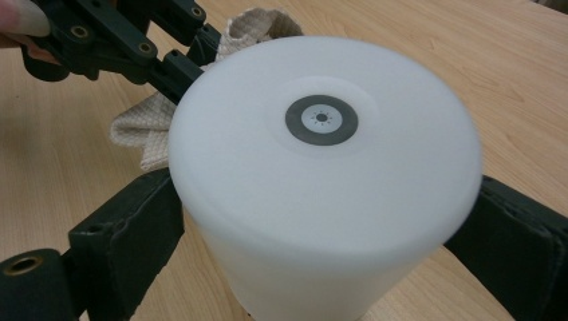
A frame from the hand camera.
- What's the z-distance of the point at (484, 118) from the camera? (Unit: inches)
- The camera is 9.5 inches from the point at (484, 118).
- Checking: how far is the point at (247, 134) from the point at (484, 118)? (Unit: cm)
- roughly 25.1 centimetres
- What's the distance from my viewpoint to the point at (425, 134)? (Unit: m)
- 0.066 metres.
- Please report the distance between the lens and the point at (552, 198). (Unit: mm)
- Roughly 195 millimetres from the viewpoint.
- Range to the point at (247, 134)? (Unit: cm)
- It's roughly 6.5 centimetres from the lens.
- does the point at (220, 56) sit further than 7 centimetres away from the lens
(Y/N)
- Y
